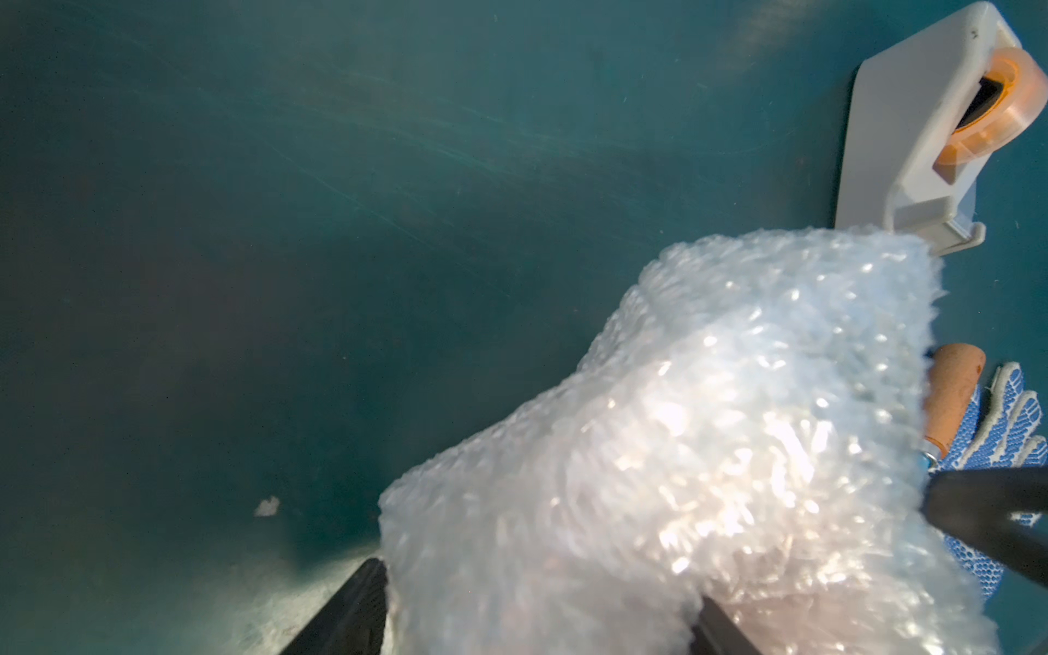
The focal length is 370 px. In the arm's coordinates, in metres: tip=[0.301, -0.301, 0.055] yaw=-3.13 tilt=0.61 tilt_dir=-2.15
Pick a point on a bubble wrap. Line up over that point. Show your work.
Bubble wrap: at (787, 333)
Going straight down, the gripper lands at: (479, 490)
Gap right in the image ≈ 0.033 m
Gap up in the image ≈ 0.051 m
Image right, in the arm's axes = (cos(yaw), sin(yaw)) = (cos(-3.13), sin(-3.13)) = (-1.000, -0.012)
Image up, in the arm's axes = (-sin(yaw), cos(yaw)) = (0.012, -1.000)
Move = gap right × image right + gap up × image up = 0.033 × (-1.000, -0.012) + 0.051 × (0.012, -1.000) = (-0.032, -0.051) m
Goal = tip + move = (0.301, -0.301) + (-0.032, -0.051) = (0.269, -0.352) m
Distance to move = √((-0.032)² + (-0.051)²) = 0.060 m
Lined up already (within 0.02 m)? 0.060 ≥ 0.02, so no
